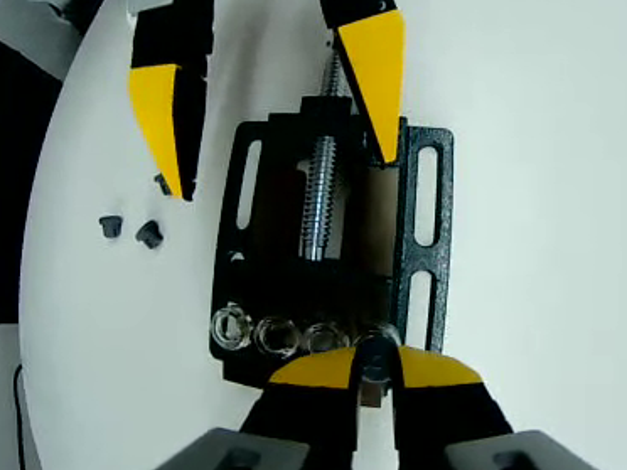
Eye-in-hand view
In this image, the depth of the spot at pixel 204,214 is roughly 230 mm.
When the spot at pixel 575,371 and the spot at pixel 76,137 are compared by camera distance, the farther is the spot at pixel 76,137.
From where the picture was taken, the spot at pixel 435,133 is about 192 mm away.
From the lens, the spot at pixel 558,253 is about 172 mm away.
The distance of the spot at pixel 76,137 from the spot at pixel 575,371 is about 435 mm.
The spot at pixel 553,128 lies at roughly 179 mm from the camera.
